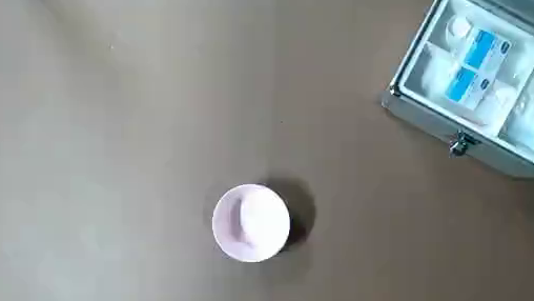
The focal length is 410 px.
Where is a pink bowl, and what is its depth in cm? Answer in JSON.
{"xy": [252, 223], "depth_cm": 66.5}
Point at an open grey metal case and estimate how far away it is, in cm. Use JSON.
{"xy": [515, 82], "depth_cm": 54.3}
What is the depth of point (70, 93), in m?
0.66
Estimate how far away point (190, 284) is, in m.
0.68
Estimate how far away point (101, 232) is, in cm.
67.4
